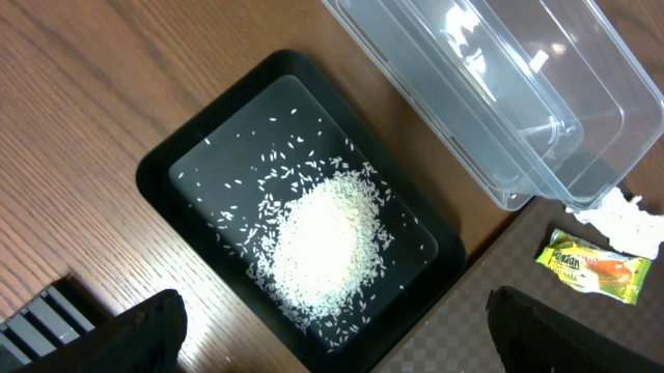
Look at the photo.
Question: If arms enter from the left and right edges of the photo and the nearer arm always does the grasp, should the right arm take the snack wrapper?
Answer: yes

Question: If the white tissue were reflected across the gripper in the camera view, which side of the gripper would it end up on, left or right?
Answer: left

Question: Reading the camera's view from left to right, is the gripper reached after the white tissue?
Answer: no

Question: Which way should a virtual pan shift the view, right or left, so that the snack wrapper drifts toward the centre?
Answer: right

